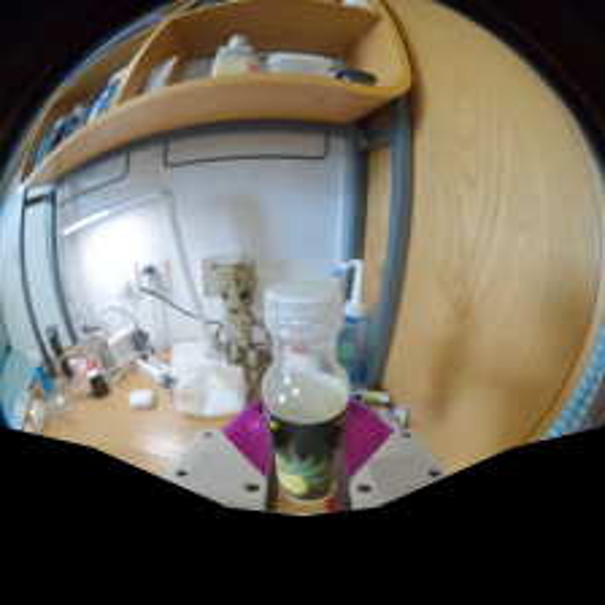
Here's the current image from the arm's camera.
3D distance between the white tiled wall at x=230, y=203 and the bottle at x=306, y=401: 0.49 m
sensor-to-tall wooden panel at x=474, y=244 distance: 0.22 m
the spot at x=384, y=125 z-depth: 0.32 m
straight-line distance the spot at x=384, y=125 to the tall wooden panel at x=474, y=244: 0.27 m
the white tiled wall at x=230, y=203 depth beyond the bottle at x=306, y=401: 0.38 m
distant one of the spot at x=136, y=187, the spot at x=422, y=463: the spot at x=136, y=187
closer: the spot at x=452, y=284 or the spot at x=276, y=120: the spot at x=452, y=284
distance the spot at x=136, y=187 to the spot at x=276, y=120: 0.37 m
